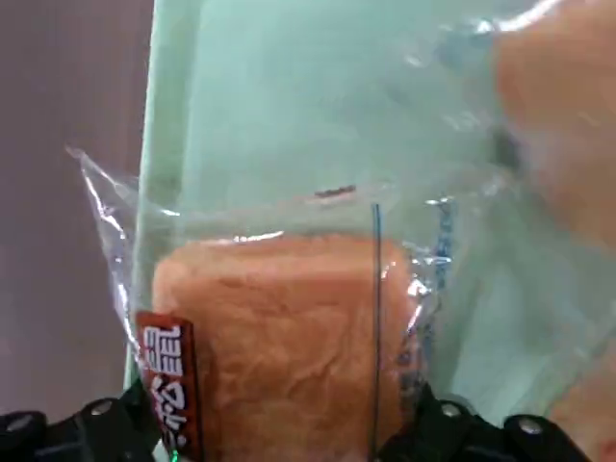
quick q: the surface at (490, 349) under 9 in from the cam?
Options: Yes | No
Yes
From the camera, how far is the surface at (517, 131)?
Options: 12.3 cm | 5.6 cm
12.3 cm
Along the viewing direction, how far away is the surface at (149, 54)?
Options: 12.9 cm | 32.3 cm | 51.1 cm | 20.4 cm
12.9 cm
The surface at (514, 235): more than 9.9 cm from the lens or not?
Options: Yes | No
Yes
